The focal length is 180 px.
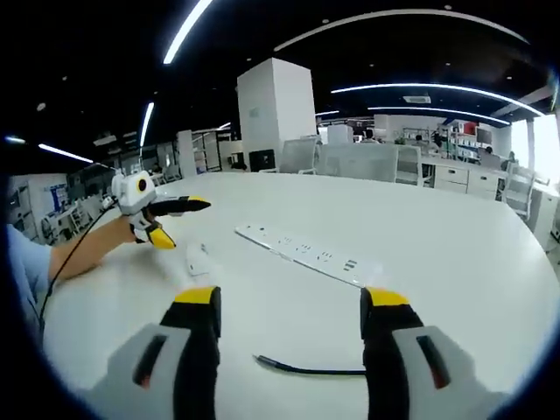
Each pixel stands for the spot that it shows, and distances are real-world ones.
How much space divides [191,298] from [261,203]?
496 millimetres

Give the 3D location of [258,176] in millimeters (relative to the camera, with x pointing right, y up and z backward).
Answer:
(-194, 206, -1106)

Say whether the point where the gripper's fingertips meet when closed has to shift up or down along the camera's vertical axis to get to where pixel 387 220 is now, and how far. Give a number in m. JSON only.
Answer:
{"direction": "up", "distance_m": 0.032}

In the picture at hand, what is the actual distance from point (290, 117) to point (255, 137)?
74.8 cm

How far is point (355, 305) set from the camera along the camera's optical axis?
0.582ft

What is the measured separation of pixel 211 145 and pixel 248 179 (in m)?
5.26

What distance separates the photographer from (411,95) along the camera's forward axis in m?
3.91

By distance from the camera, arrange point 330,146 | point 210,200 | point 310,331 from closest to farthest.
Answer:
point 310,331
point 210,200
point 330,146

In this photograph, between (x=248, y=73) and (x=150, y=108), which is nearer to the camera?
(x=248, y=73)

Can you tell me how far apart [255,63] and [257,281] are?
3.89 metres

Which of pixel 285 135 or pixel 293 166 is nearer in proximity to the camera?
pixel 293 166

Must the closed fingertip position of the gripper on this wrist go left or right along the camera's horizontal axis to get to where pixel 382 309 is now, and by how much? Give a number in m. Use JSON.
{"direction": "right", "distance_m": 0.037}

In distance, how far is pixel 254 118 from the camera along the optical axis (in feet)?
9.94

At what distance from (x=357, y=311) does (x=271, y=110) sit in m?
3.17

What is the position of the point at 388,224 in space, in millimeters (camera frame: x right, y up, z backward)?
(205, -30, -348)

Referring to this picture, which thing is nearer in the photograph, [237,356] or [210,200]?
[237,356]

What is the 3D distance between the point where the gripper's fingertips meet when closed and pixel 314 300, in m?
0.09

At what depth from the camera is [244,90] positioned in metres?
2.96

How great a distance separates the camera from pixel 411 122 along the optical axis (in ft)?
13.80

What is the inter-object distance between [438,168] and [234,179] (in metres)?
1.98

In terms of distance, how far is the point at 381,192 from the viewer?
1.883 feet

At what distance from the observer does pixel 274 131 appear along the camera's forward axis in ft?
9.42

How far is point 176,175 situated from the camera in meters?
5.48

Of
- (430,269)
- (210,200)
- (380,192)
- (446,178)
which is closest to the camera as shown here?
(430,269)

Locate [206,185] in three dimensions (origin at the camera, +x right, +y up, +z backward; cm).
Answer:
(-50.3, 14.6, -103.0)

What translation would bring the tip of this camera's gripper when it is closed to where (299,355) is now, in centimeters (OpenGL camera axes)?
(-0.3, -7.6, 0.0)

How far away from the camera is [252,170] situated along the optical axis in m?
2.96
